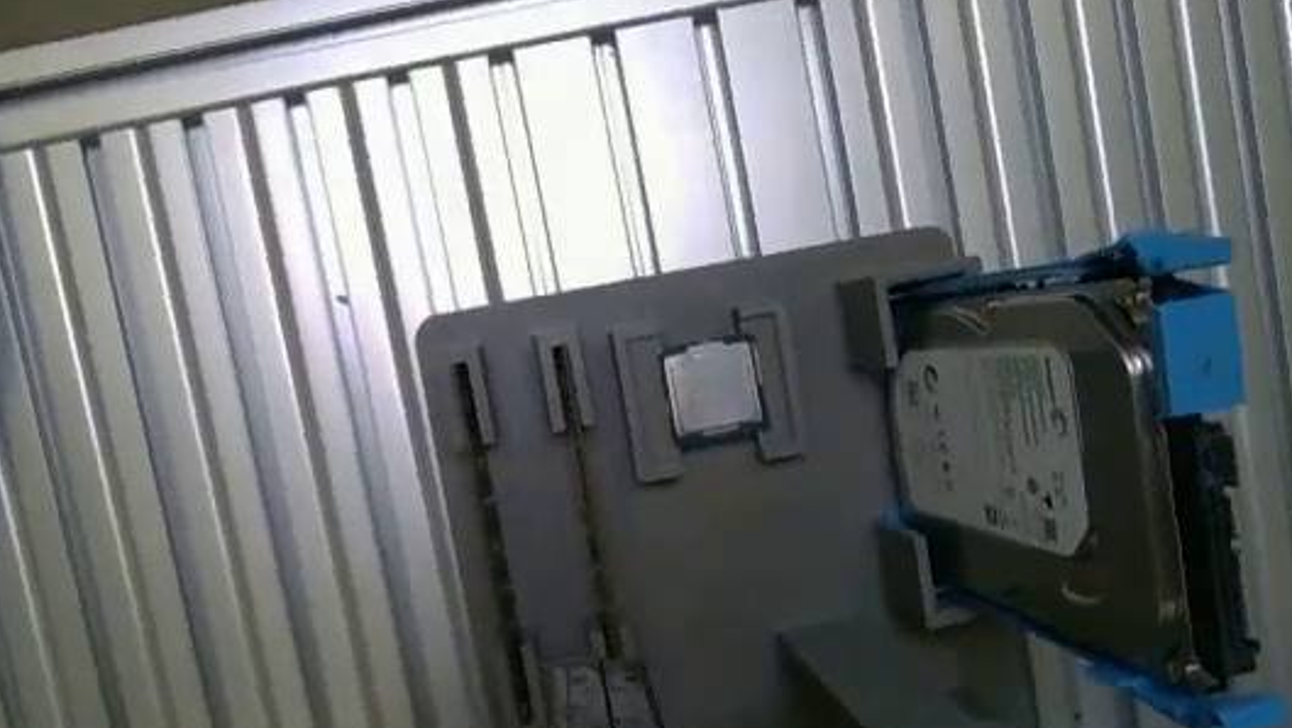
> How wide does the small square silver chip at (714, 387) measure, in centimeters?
Something like 3.4 centimeters.
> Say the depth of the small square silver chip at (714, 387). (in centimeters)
Maybe 35.2 centimeters.
